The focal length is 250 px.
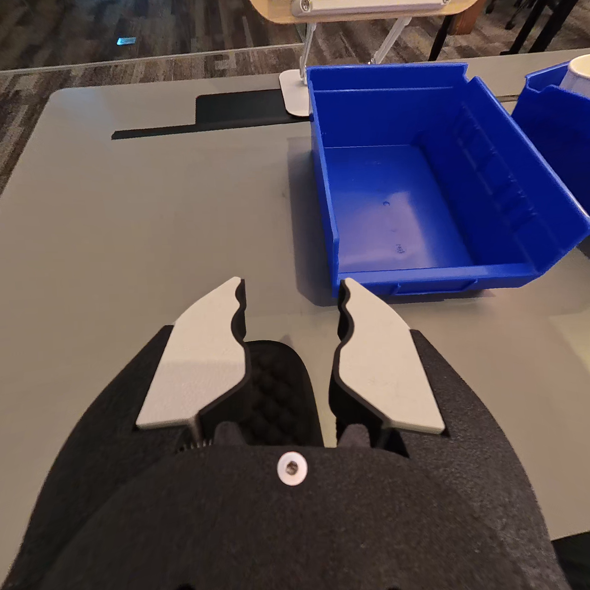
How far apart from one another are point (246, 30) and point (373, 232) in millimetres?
3184

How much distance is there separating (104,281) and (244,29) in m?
3.237

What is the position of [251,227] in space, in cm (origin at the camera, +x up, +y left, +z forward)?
(9.0, 5.8, 33.0)

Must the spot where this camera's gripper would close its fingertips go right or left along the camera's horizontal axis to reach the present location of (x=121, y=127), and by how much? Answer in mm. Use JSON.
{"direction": "left", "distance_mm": 297}

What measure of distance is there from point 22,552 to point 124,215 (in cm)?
38.0

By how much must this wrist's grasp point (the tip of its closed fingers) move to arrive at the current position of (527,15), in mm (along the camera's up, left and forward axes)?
(2691, -2242, 2245)

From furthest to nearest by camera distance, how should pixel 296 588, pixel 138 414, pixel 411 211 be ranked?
pixel 411 211, pixel 138 414, pixel 296 588

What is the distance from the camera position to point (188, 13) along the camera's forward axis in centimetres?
253.0

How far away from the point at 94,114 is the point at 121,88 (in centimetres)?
9.0

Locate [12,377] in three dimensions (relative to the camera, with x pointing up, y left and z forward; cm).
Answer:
(-8.1, 27.7, 24.3)

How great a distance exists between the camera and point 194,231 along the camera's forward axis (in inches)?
12.83

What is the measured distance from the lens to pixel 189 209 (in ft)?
1.126

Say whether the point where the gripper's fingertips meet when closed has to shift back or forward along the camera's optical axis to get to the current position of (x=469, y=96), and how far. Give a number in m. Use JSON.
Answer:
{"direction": "forward", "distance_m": 0.171}

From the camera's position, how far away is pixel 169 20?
2.463 meters

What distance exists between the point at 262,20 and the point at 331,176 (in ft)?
10.760

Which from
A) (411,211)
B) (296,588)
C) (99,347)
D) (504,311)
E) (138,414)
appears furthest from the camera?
(411,211)

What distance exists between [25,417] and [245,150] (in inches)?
16.66

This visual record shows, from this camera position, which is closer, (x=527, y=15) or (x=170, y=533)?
(x=170, y=533)

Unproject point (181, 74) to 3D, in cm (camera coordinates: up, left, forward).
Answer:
(175.5, 90.2, 197.1)

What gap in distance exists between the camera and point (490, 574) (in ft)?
0.124

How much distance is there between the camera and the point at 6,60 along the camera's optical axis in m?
2.111

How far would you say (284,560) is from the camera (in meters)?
0.039

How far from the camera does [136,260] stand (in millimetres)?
304

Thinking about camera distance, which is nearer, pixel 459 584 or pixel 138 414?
pixel 459 584

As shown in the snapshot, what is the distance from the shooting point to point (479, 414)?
6.4 centimetres

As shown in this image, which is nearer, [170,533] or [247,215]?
[170,533]

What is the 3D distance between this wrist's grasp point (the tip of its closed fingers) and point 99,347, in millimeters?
239
